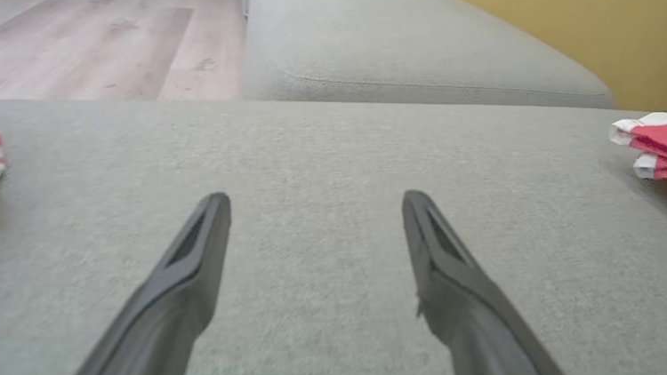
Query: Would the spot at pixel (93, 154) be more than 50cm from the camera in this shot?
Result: No
